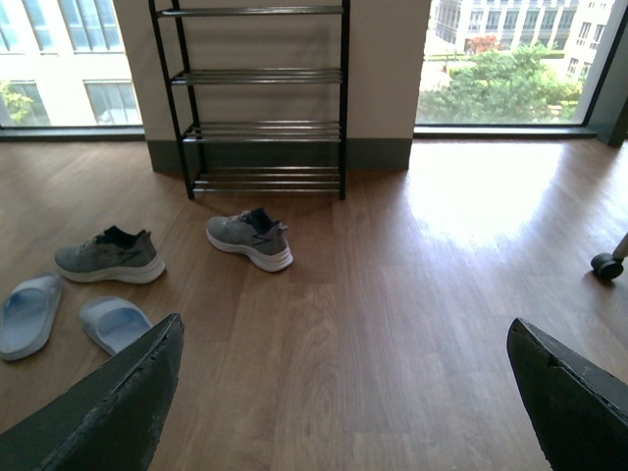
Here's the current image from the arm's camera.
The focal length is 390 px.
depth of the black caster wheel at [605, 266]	886 mm
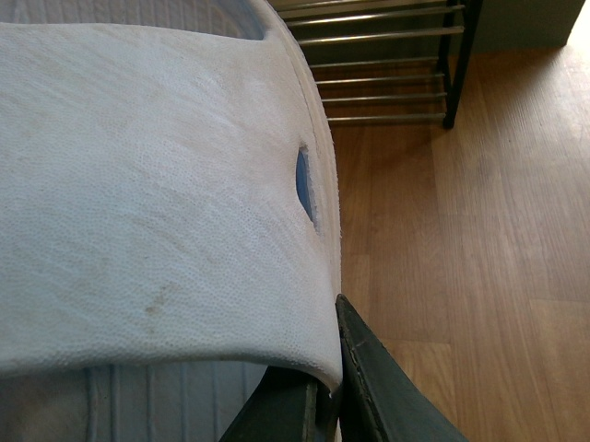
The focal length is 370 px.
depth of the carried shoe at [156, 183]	60 mm
